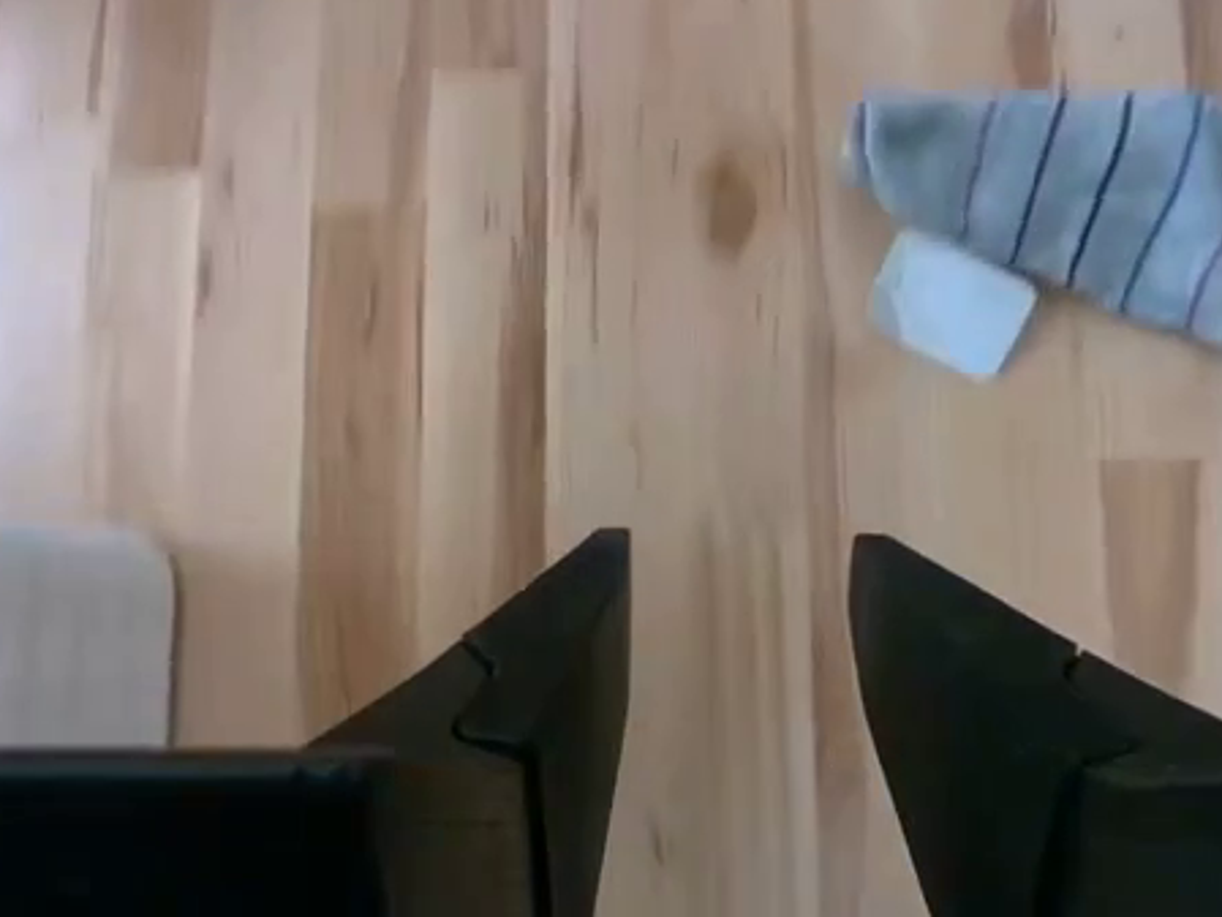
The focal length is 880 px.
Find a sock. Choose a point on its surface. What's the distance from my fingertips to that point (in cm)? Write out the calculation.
Where the fingertips would meet: pixel (743, 589), depth ≈ 11.0 cm
Sock: pixel (1136, 194), depth ≈ 28.5 cm
Forward = object depth - fingertip depth = 28.5 - 11.0 = 17.5 cm
Right of the fingertips ≈ 14.4 cm
Down from the fingertips ≈ -9.7 cm
Straight-line distance = √(forward² + right² + down²) = √(17.5² + 14.4² + (-9.7)²) = 24.7 cm
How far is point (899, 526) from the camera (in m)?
0.294
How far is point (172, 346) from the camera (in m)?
0.324
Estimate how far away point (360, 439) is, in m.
0.314
